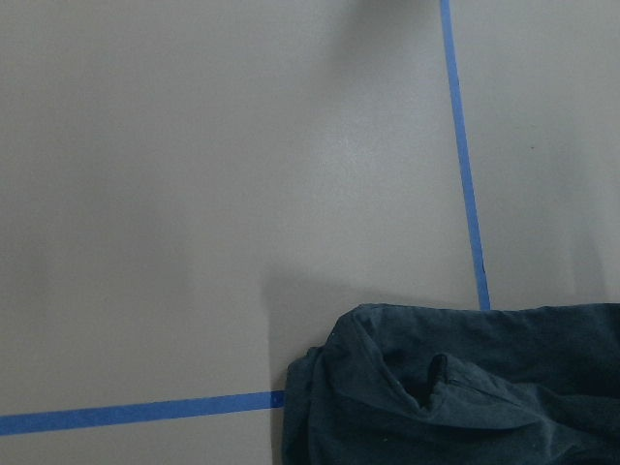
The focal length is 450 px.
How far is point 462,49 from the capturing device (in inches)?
15.15

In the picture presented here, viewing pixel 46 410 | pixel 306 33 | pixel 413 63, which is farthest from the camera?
pixel 413 63

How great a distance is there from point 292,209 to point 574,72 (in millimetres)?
316

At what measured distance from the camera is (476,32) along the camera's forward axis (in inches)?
15.50

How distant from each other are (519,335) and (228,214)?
9.22 inches

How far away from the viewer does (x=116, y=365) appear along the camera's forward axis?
25.7 cm

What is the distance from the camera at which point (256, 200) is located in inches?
11.93

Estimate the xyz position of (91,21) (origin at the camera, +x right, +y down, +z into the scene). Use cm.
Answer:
(-14.3, -14.0, 29.4)

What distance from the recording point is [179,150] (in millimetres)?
295

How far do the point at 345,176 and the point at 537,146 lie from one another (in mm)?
185

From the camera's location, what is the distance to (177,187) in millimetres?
289

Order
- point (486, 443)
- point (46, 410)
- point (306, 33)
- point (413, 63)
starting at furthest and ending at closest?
point (413, 63)
point (306, 33)
point (486, 443)
point (46, 410)

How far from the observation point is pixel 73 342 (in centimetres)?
25.4

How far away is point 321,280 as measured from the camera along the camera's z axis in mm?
304

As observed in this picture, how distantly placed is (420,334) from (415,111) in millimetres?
173

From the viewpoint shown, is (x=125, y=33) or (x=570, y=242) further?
(x=570, y=242)

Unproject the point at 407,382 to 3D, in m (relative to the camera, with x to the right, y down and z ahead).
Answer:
(0.065, 0.098, 0.301)

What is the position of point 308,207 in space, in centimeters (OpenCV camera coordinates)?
(-0.1, -1.9, 31.3)

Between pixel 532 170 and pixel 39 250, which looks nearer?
pixel 39 250

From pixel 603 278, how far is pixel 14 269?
17.12 inches

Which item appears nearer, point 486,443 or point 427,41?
point 486,443

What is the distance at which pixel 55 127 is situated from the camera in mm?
274

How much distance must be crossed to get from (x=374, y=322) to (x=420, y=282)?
0.171 feet
